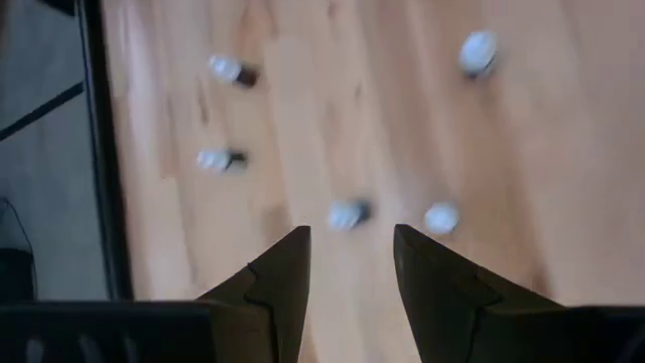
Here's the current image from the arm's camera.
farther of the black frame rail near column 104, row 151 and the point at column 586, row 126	The black frame rail near column 104, row 151
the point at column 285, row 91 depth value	283 millimeters
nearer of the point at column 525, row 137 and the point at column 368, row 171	The point at column 525, row 137
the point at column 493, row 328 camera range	54 millimeters
